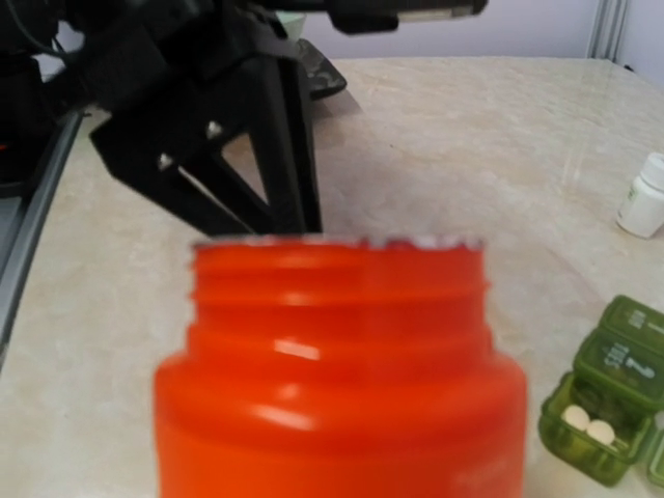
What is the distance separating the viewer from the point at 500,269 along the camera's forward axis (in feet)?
0.936

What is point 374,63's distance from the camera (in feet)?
2.018

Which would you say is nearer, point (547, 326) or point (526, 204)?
point (547, 326)

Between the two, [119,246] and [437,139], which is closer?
[119,246]

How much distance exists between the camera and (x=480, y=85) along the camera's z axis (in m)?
0.559

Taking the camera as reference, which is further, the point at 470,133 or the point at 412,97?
the point at 412,97

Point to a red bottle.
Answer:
(342, 394)

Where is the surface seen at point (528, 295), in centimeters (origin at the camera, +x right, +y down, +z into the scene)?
(10.6, 2.4, 26.8)

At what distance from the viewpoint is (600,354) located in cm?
19.9

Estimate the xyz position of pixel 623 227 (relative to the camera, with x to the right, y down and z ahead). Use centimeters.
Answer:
(19.5, -1.4, 32.1)

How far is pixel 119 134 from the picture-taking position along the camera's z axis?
6.52 inches

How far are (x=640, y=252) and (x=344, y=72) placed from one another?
0.387m

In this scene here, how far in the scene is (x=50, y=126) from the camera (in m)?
0.407

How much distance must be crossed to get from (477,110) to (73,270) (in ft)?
1.270

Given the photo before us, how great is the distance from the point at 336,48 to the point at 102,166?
39.1cm

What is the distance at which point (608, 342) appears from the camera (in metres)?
0.204

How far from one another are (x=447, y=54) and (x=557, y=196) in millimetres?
423

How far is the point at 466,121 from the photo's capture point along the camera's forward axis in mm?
466
